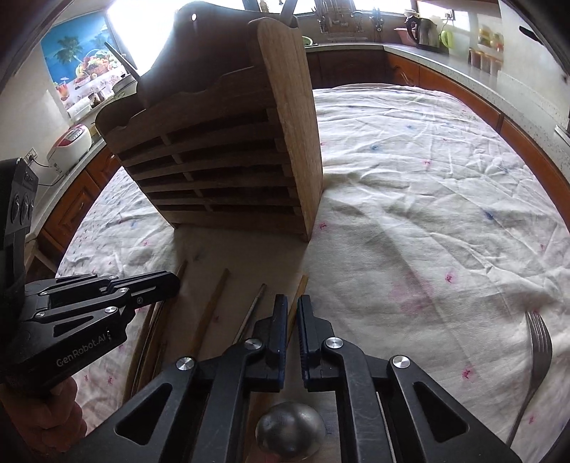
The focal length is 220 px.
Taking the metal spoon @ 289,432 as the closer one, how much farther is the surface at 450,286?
2.8 centimetres.

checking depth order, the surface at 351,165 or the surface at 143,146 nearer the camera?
The surface at 143,146.

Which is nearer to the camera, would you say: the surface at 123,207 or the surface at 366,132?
The surface at 366,132.

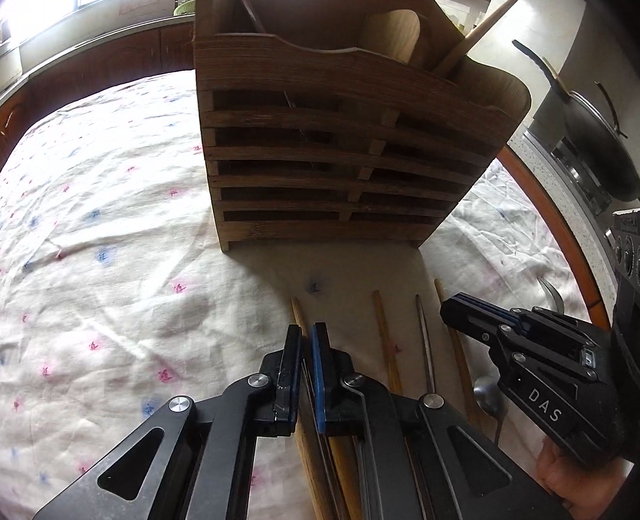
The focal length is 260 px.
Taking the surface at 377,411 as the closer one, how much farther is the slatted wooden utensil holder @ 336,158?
3.9 centimetres.

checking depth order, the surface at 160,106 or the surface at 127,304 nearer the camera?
The surface at 127,304.

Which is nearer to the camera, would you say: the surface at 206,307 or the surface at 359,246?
The surface at 206,307.

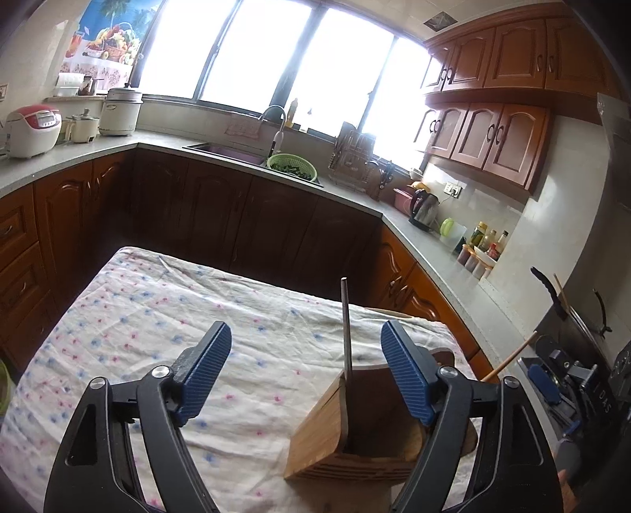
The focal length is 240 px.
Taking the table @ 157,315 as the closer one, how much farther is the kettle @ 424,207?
101.2 centimetres.

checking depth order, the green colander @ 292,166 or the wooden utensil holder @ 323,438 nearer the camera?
The wooden utensil holder.

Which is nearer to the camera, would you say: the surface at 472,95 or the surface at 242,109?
The surface at 472,95.

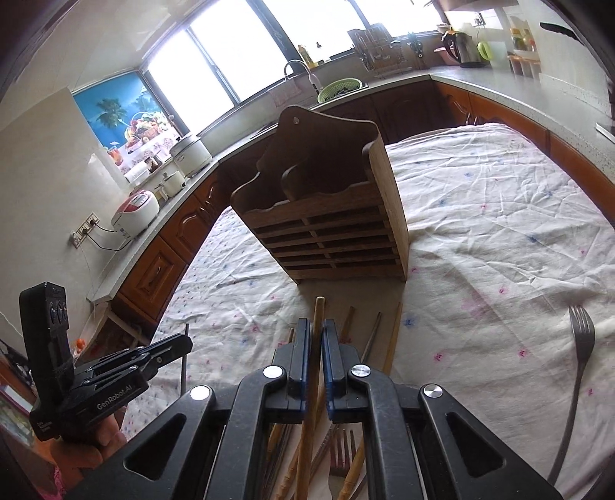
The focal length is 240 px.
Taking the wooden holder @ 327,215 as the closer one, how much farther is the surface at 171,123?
158.8 centimetres.

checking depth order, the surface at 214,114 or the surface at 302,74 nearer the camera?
The surface at 302,74.

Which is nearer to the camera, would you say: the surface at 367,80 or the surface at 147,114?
The surface at 367,80.

